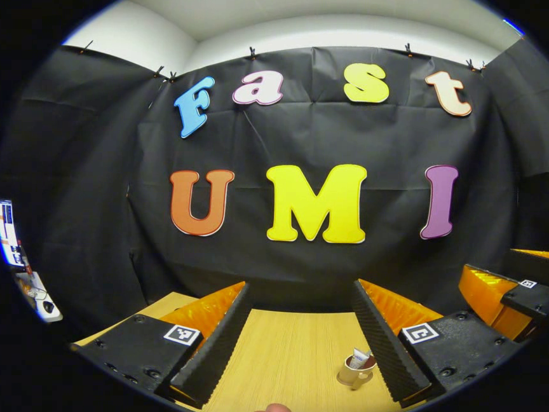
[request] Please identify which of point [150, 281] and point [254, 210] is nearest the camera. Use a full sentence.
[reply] In the comparison between point [150, 281] and point [254, 210], the closer to the camera is point [254, 210].
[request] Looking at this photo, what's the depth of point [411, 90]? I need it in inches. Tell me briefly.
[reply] The depth of point [411, 90] is 14.4 inches.
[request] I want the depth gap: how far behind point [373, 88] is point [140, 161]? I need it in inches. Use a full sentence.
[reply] The depth of point [140, 161] minus the depth of point [373, 88] comes out to 7.6 inches.
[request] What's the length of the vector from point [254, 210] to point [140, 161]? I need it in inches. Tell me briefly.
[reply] The distance of point [254, 210] from point [140, 161] is about 18.7 inches.
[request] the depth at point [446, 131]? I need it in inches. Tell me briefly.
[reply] Along the camera's viewing axis, point [446, 131] is 13.8 inches out.
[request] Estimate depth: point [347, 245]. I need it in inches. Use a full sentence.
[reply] From where the picture was taken, point [347, 245] is about 18.0 inches away.
